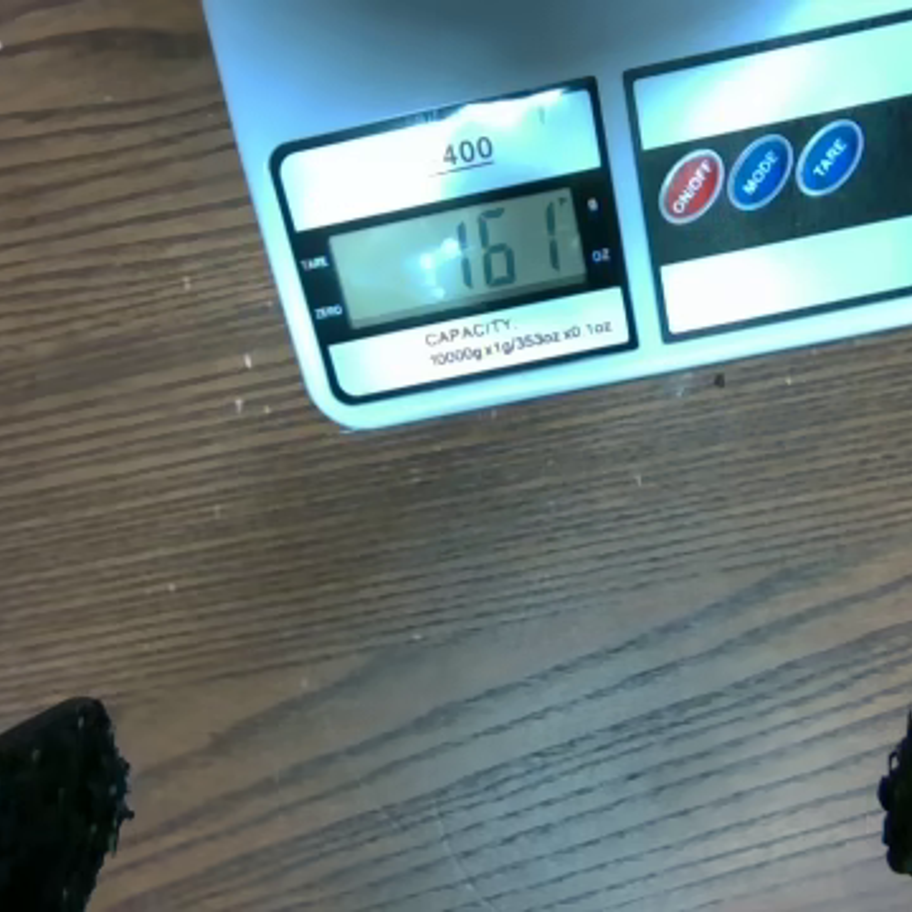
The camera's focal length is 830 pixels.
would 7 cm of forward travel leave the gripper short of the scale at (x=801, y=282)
yes
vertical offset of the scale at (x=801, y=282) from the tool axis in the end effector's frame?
Move 2.8 cm up.
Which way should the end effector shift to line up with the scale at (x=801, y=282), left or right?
Right, that's it.
